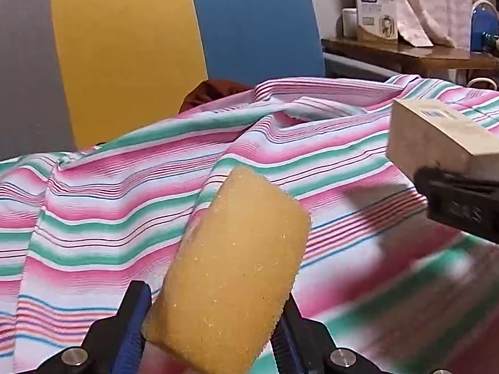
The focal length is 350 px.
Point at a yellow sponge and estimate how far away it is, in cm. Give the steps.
Pixel: (229, 281)
Edge pixels: (180, 248), (285, 302)
Size in the image = sqrt((285 - 180)**2 + (302 - 248)**2) = 118 px
True size ~ 3.7 cm
Distance = focal length * true size / size in the image = 350 * 3.7 / 118 = 11.0 cm
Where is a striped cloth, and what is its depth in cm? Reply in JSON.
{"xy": [11, 256], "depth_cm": 24.4}
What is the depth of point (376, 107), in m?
0.56
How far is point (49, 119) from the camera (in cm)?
82.1
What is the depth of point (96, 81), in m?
0.82
